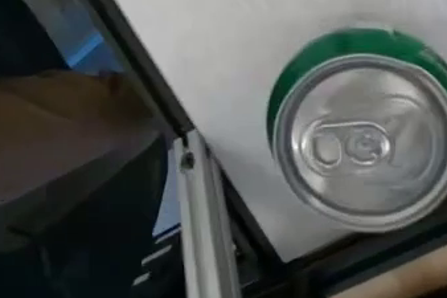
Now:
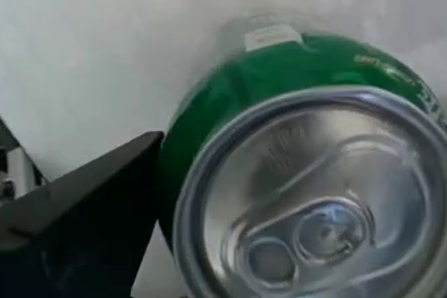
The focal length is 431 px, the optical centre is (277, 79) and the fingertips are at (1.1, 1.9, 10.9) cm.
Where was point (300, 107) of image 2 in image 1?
[375, 66]
